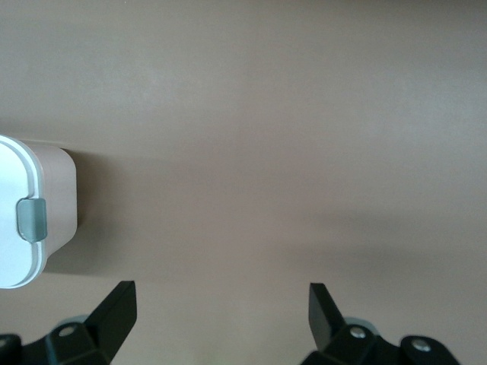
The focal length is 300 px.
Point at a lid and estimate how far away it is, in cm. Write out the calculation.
Position in the image: (23, 203)
Opposite edges: (23, 144), (23, 284)
Size in the image = 284 - 144 = 140 px
Physical size: about 21.6 cm
Distance from the camera = focal length * physical size / size in the image = 300 * 21.6 / 140 = 46.3 cm
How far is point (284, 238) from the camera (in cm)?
59.0
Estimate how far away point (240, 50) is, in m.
0.531
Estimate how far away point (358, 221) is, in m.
0.581
